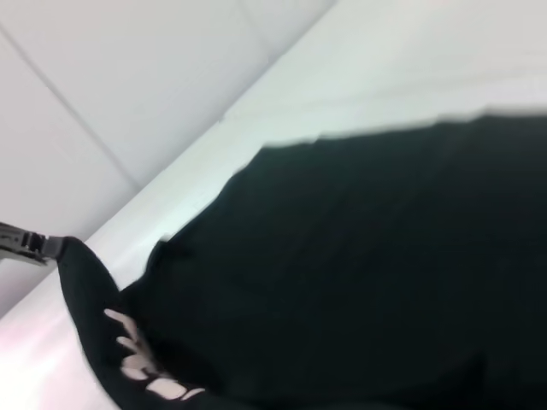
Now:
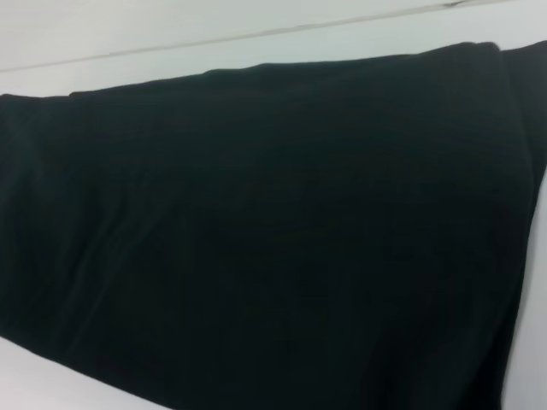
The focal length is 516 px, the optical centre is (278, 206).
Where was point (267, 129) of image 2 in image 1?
[476, 134]
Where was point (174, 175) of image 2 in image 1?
[397, 164]
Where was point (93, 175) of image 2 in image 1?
[335, 165]
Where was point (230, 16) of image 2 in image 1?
[454, 69]
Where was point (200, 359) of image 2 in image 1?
[406, 264]
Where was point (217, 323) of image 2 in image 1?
[422, 244]
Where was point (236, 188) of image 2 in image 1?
[446, 169]
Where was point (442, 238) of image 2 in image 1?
out of view
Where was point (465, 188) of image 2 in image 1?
out of view
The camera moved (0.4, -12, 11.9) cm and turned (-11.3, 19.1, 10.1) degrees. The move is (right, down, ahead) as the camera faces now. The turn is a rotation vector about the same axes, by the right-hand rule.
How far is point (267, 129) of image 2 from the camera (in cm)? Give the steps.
Match in image 1: (476, 134)
Lens distortion: small
Corrected for the turn = (476, 134) rotated by (11.3, -19.1, -10.1) degrees = (276, 15)
Parallax in y = 15 - 129 = -114 px
Pixels from centre = 15 - 206 = -191 px
Depth = (focal length * move down - pixels from centre * move ahead) / parallax = (516 * (-12) - (-191) * 11.9) / (-114) = (-6192 - (-2272.9)) / (-114) = -3919.1 / (-114) = 34.4 cm
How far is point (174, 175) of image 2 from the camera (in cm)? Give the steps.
Match in image 1: (397, 164)
Lens distortion: small
Corrected for the turn = (397, 164) rotated by (11.3, -19.1, -10.1) degrees = (206, 54)
Parallax in y = 54 - 175 = -121 px
Pixels from centre = 54 - 206 = -152 px
Depth = (focal length * move down - pixels from centre * move ahead) / parallax = (516 * (-12) - (-152) * 11.9) / (-121) = (-6192 - (-1808.8)) / (-121) = -4383.2 / (-121) = 36.2 cm
